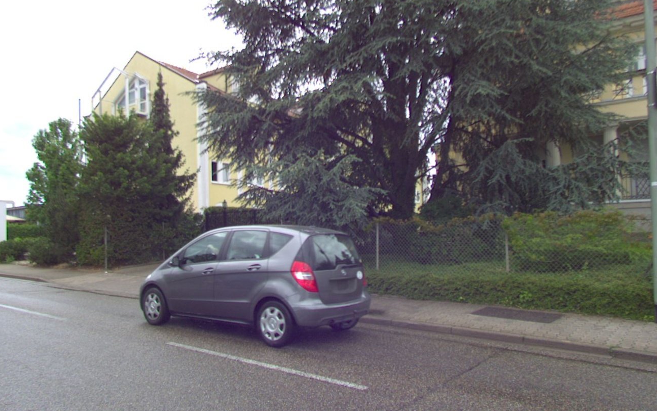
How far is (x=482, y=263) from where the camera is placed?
1141cm

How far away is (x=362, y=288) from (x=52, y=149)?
4479cm

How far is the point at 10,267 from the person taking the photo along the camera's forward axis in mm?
21201

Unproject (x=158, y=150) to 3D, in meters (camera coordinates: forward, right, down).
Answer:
(21.54, -7.44, -2.34)

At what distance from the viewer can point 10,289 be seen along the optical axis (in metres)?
13.6

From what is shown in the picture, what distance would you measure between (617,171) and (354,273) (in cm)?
892

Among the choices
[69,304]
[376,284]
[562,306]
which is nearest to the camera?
[376,284]

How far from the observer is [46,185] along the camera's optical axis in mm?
45188

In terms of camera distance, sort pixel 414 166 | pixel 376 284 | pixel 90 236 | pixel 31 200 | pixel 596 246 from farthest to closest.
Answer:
pixel 31 200 → pixel 90 236 → pixel 414 166 → pixel 596 246 → pixel 376 284

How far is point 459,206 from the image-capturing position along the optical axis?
13847 millimetres

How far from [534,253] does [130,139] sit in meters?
14.6

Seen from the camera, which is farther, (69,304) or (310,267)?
(69,304)

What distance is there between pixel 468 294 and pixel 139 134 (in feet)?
46.5

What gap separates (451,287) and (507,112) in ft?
13.0

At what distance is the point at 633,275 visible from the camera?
9.51 meters

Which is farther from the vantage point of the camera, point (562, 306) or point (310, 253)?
point (562, 306)

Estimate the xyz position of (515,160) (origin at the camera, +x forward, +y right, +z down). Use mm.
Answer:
(12605, 4386, -1026)

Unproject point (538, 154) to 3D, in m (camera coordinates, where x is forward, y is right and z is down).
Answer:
(15.33, 5.95, -1.41)

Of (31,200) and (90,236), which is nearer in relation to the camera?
(90,236)

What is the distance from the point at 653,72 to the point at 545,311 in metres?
3.94

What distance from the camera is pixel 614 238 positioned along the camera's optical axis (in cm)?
1042

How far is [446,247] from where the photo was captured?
43.1ft

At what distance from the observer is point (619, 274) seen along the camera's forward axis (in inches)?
372
